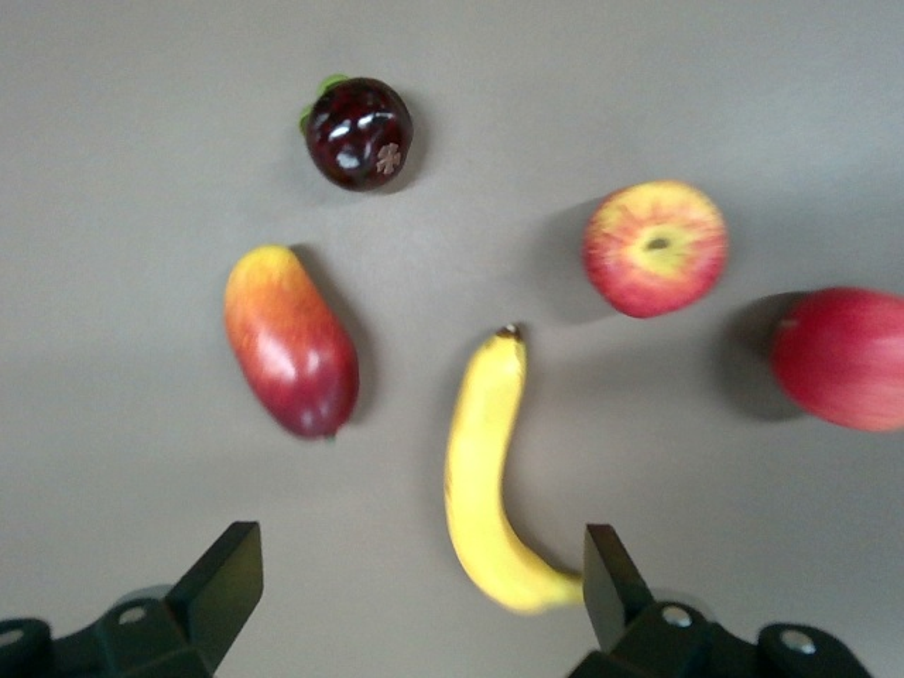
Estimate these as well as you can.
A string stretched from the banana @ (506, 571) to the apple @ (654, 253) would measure 22 centimeters.
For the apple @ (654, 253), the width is 7 centimeters.
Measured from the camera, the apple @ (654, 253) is 28 centimeters away.
